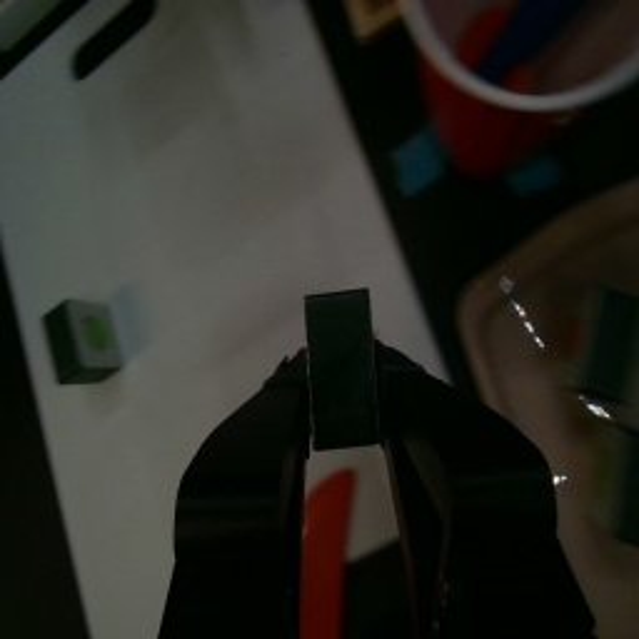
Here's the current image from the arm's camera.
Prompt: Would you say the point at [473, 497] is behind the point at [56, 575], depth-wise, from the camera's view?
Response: No.

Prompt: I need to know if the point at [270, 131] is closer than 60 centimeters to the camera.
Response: Yes.

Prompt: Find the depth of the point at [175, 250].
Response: Approx. 26.8 centimeters.

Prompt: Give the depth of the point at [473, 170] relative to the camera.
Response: Approx. 21.2 centimeters.

